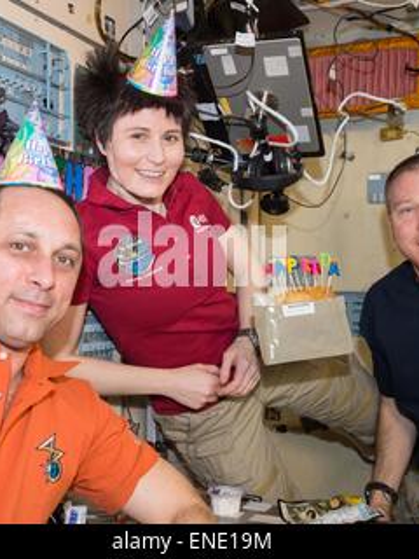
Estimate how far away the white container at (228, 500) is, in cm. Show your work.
Opposite edges: (208, 494), (243, 494)
Physical size: about 10.2 cm
Size in pixels = 243 - 208 = 35 px
Focal length: about 660 px
Depth = focal length * physical size / size in pixels = 660 * 10.2 / 35 = 192.3 cm
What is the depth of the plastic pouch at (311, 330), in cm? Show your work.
Opposite edges: (257, 336), (349, 323)
Physical size: about 28.0 cm
Size in pixels = sqrt((349 - 257)^2 + (336 - 323)^2) = 93 px
Depth = focal length * physical size / size in pixels = 660 * 28.0 / 93 = 198.7 cm
